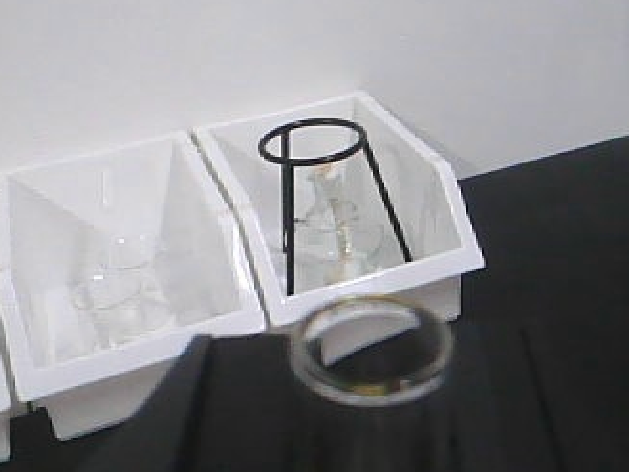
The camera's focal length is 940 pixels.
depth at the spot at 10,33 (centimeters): 70.9
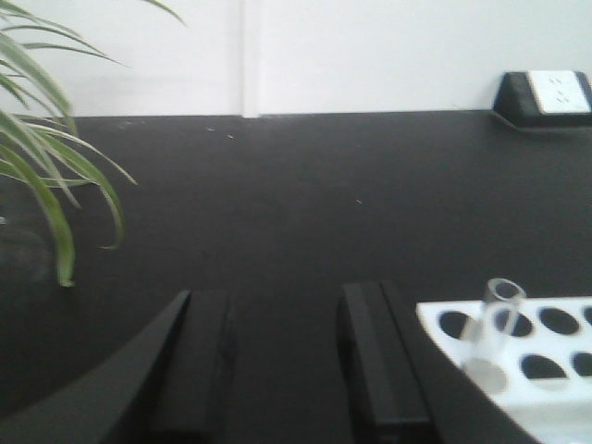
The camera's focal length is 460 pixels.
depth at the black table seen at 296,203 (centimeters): 52.9
